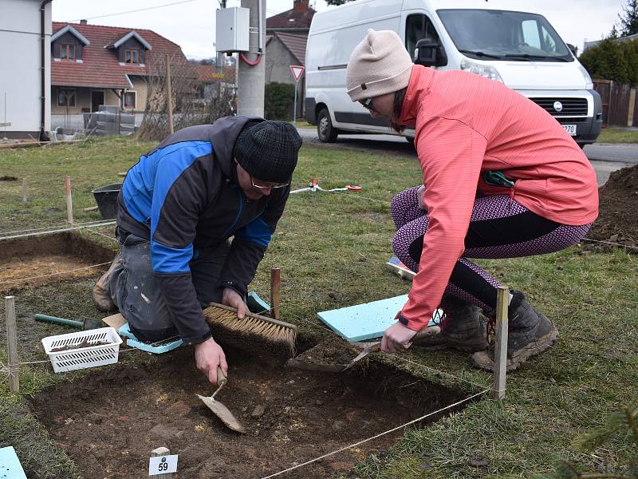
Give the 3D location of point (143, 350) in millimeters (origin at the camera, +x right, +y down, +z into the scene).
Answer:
(-877, 557, 3285)

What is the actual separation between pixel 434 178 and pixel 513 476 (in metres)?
1.04

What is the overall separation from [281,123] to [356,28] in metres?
10.1

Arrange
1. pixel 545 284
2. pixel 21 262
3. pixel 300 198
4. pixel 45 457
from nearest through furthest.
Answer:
1. pixel 45 457
2. pixel 545 284
3. pixel 21 262
4. pixel 300 198

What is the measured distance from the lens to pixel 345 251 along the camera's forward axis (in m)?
5.16

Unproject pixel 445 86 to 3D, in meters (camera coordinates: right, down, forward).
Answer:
(0.50, -0.60, 2.57)

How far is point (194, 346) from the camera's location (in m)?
3.12

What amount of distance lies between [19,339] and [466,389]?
2.27 meters

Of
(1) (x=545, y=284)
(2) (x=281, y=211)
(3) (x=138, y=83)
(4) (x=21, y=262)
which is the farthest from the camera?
(3) (x=138, y=83)

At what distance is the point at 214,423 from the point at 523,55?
877cm

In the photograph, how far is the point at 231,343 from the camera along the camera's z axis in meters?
3.27

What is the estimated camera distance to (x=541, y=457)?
230 centimetres

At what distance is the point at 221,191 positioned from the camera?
3.05 m

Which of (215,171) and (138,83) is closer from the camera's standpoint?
(215,171)

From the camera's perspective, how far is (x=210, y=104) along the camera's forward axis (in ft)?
51.2

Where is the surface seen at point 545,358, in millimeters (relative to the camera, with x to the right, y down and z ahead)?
(1079, 569, 3129)

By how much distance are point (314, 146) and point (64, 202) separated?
24.9ft

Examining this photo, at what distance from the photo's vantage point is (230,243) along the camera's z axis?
12.9 feet

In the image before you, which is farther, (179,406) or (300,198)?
(300,198)

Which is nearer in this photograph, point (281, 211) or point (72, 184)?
point (281, 211)

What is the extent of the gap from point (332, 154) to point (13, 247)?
7601 millimetres

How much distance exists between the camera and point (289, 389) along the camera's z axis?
3121 mm

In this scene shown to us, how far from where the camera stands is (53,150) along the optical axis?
1401 centimetres
